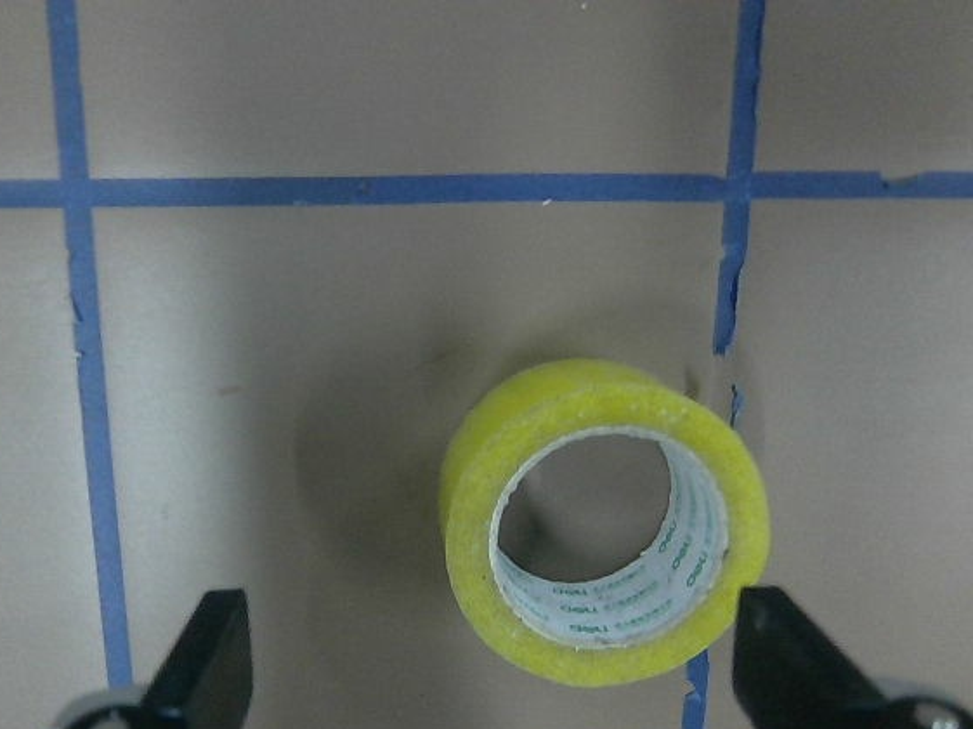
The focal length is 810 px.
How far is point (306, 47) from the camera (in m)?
0.279
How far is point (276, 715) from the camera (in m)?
0.339
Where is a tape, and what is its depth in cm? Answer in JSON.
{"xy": [635, 623], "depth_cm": 30.3}
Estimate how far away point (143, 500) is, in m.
0.314
